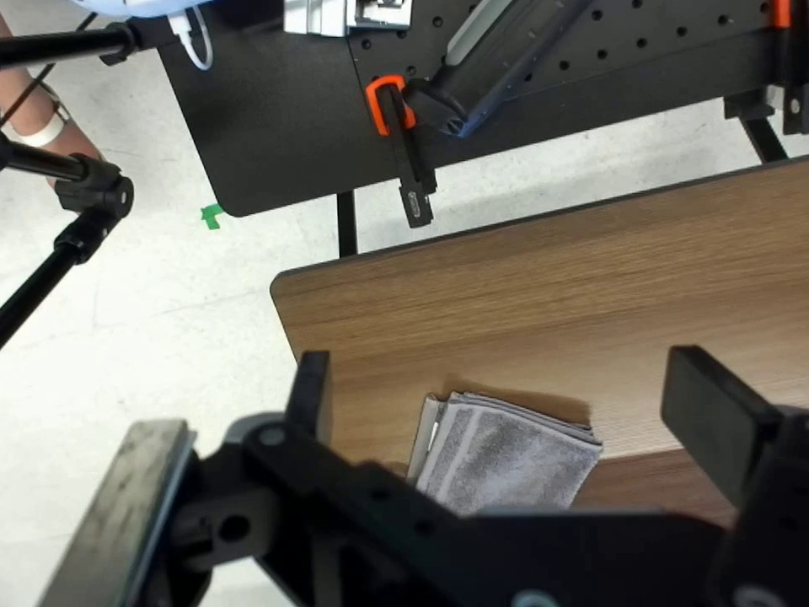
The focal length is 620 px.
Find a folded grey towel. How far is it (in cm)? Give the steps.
Pixel: (508, 455)
Endpoints: (415, 441), (581, 482)
Size in pixels = √((581 − 415)² + (482 − 441)²) = 171 px
Real size ≈ 18.3 cm
Distance = focal length × real size / size in pixels = 620 × 18.3 / 171 = 66.4 cm
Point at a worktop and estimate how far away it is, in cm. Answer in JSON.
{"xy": [616, 296], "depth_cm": 58.8}
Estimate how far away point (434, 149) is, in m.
0.486
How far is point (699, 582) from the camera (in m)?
0.082
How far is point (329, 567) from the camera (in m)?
0.096
